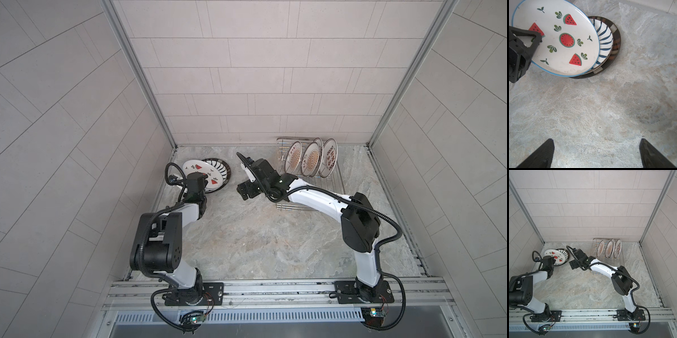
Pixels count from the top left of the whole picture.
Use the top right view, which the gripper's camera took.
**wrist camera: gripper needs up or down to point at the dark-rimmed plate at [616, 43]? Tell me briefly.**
Up, as the camera sees it.

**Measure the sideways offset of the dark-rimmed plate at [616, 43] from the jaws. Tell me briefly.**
That's 69 millimeters to the right.

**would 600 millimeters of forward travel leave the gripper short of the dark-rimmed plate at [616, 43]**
no

